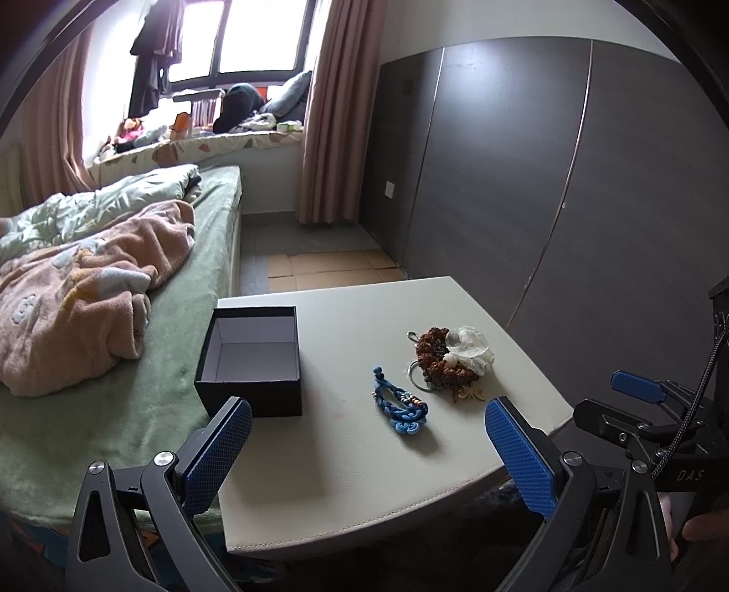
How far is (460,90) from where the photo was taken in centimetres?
78.9

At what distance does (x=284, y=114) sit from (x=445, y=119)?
1177 millimetres

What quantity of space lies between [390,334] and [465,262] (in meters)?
0.718

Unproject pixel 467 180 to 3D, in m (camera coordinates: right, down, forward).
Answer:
(0.372, -0.503, 0.902)

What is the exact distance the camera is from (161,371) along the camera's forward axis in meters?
0.278

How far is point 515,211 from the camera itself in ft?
2.402

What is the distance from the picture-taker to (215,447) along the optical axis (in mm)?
75

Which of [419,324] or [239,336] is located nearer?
[239,336]

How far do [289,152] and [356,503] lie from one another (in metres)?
1.832

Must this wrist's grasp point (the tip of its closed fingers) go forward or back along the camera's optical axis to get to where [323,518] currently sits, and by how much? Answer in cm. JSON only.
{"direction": "forward", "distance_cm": 6.3}

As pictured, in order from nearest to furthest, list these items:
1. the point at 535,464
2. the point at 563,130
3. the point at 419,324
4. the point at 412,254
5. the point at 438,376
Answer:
the point at 535,464, the point at 438,376, the point at 419,324, the point at 563,130, the point at 412,254

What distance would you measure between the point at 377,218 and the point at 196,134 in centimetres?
150.0

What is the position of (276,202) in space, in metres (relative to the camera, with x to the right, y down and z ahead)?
(-0.603, -0.763, 1.704)

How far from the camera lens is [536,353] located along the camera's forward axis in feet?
2.387

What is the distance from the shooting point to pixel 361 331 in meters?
0.397

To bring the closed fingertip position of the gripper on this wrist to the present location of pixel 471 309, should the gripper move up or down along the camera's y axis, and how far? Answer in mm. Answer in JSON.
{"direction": "up", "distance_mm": 48}

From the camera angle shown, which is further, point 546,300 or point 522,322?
point 522,322

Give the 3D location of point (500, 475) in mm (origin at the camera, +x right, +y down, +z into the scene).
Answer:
(166, 198, 280)

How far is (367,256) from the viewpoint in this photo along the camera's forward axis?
1.563m

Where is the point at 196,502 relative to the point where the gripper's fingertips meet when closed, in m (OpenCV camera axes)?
(-0.050, 0.020, -0.073)

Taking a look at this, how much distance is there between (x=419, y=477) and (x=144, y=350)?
379 mm

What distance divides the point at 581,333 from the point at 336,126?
1.586m

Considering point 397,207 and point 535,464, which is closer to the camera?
point 535,464

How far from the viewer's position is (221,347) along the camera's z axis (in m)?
0.326

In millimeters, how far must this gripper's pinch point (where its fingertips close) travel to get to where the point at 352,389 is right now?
192

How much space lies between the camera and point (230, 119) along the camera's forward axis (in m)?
1.385

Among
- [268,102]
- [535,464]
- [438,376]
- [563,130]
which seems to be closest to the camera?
[535,464]
